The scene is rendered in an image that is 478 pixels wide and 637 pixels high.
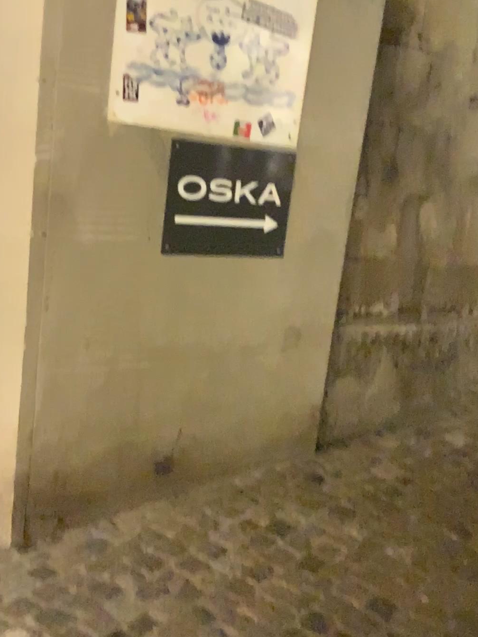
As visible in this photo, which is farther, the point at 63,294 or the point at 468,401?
the point at 468,401

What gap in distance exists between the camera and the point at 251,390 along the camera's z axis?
303 centimetres

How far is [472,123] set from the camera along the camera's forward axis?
359 centimetres

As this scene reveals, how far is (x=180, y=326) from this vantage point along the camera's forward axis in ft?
9.04

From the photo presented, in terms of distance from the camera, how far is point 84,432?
2.61 metres

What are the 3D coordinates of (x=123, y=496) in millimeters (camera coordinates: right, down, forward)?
(-430, 664, 2783)

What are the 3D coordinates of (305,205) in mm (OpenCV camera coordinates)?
(256, -442, 2952)

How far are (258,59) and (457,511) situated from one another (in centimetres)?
185

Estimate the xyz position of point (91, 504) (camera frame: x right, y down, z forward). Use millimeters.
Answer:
(-536, 674, 2710)

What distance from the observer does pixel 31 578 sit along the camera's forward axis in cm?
232

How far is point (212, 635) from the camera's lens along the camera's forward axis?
208 centimetres

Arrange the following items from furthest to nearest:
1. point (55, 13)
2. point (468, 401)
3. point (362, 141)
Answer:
point (468, 401) > point (362, 141) > point (55, 13)

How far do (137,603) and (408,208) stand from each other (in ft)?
6.97

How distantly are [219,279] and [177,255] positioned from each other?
22cm

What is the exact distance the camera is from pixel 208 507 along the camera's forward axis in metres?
2.83

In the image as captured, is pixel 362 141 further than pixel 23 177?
Yes

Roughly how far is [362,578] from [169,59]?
1.80 metres

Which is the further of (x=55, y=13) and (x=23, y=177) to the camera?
(x=23, y=177)

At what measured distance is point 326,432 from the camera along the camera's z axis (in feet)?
11.2

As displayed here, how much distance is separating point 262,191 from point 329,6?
2.40 feet

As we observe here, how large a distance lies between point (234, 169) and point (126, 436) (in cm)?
104

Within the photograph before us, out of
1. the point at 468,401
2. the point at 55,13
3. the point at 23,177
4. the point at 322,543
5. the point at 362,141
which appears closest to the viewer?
the point at 55,13

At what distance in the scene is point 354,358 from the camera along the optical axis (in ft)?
11.4
